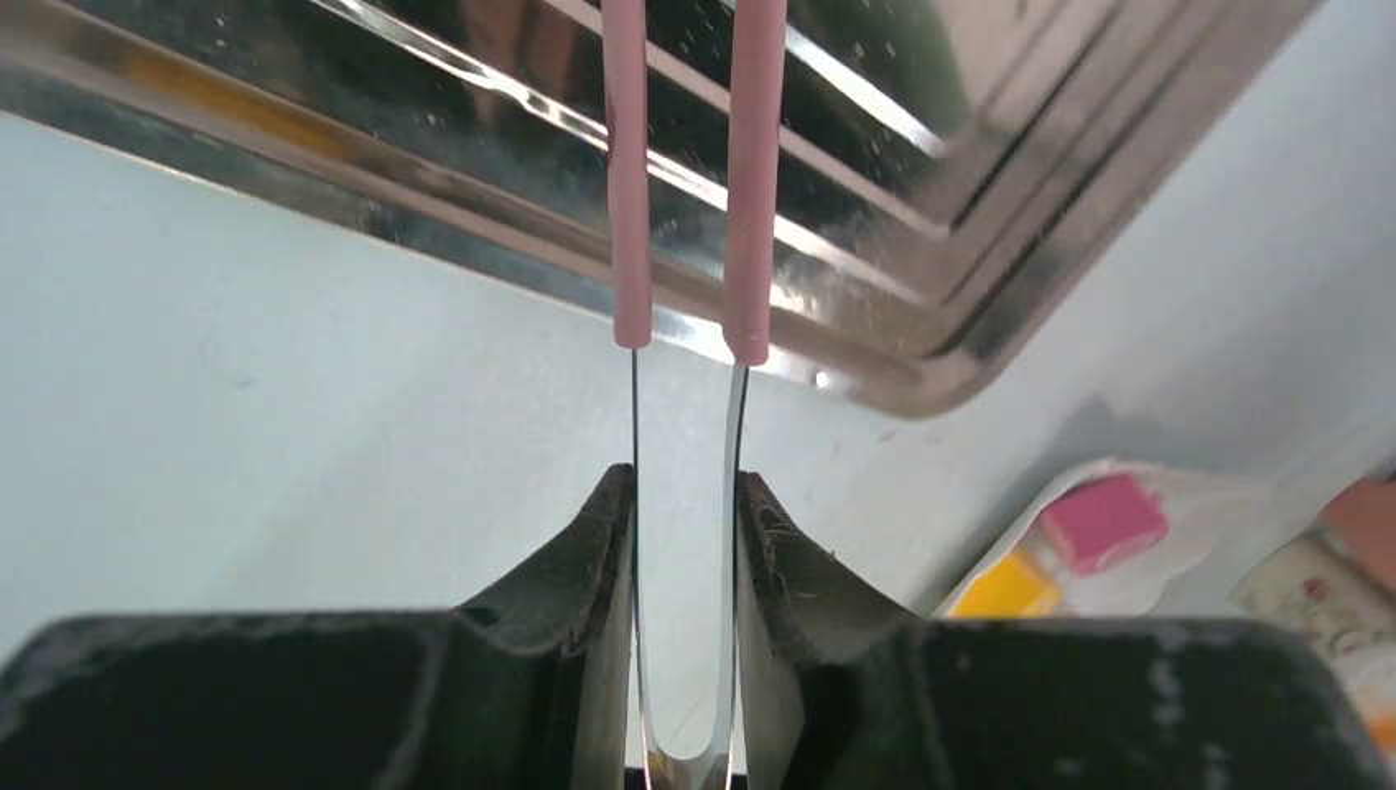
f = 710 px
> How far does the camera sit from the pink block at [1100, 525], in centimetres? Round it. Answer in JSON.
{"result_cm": 38}
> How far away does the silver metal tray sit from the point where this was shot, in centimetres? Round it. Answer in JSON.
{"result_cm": 23}
